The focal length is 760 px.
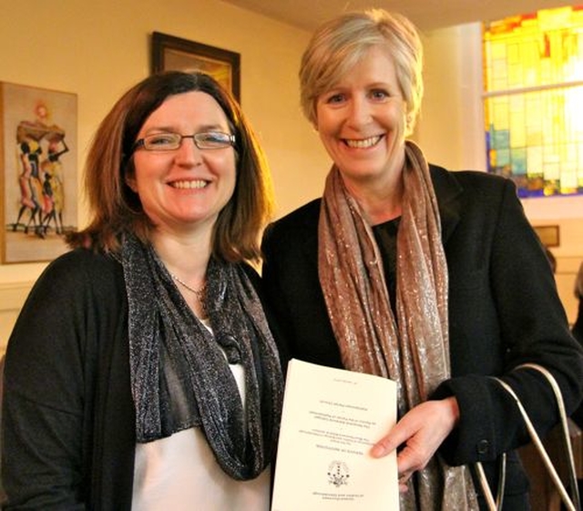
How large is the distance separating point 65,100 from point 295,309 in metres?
2.17

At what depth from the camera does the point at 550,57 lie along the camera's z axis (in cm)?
529

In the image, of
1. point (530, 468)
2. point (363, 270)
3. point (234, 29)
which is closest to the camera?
point (363, 270)

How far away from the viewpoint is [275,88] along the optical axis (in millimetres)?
4570

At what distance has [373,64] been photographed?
5.04 ft

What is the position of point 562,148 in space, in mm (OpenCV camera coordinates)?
(1872, -742, 5219)

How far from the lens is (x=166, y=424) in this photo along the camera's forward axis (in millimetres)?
1339

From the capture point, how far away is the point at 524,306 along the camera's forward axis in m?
1.44

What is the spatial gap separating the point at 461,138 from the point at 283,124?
1552 millimetres

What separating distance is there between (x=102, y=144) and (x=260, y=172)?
0.37 meters

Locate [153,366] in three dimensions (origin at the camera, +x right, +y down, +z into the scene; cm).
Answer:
(-25, 20, 135)

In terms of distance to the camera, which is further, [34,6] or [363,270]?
[34,6]

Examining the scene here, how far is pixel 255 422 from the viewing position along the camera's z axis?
144 centimetres

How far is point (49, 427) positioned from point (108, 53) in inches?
105

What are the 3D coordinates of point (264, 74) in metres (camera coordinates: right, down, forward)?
(-0.16, -1.08, 4.49)

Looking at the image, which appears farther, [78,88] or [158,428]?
[78,88]

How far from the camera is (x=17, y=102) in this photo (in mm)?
3182

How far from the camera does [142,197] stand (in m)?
1.50

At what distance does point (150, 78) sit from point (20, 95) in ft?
6.30

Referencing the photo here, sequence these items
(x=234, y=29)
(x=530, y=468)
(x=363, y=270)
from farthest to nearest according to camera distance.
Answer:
(x=234, y=29)
(x=530, y=468)
(x=363, y=270)

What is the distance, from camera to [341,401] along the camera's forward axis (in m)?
1.29

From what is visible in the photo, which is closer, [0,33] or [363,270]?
[363,270]

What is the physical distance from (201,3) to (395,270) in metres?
2.93
